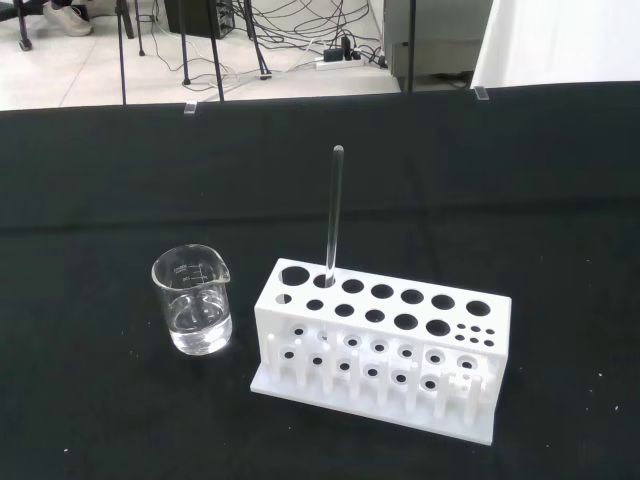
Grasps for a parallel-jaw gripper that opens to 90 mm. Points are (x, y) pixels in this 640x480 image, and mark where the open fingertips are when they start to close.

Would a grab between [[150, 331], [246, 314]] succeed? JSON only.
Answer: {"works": false, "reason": "slips"}

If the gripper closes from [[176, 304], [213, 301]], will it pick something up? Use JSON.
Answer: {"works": false, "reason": "too_narrow"}

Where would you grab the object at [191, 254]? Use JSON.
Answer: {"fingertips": [[147, 299], [237, 277]]}

